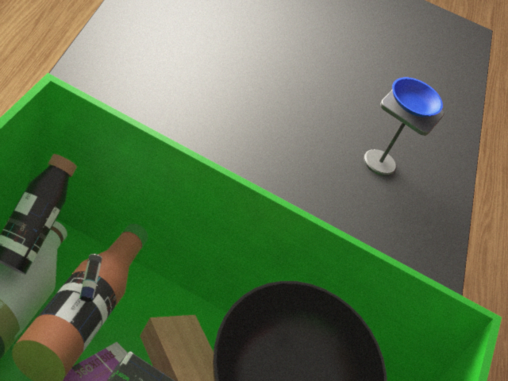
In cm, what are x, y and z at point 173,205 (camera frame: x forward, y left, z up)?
(112.5, 9.9, -1.9)

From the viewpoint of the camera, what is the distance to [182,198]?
1.112m

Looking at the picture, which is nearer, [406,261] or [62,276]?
[62,276]

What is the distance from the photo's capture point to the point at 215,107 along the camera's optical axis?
4.867 feet

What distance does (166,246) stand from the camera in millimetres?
1174

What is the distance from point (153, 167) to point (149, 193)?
1.72 inches

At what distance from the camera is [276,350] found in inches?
38.33

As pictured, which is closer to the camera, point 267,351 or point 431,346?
point 267,351

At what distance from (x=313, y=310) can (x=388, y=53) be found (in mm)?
895

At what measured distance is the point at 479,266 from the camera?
2.795 meters

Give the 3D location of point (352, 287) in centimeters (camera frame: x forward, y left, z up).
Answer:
(109.7, -11.8, -11.6)

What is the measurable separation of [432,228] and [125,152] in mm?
572

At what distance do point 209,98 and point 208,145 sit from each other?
0.370 ft

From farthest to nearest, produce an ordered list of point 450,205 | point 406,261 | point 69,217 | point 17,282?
1. point 450,205
2. point 406,261
3. point 69,217
4. point 17,282

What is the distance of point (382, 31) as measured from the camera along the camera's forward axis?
70.89 inches

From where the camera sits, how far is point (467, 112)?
1706mm

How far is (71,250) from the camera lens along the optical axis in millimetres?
1194
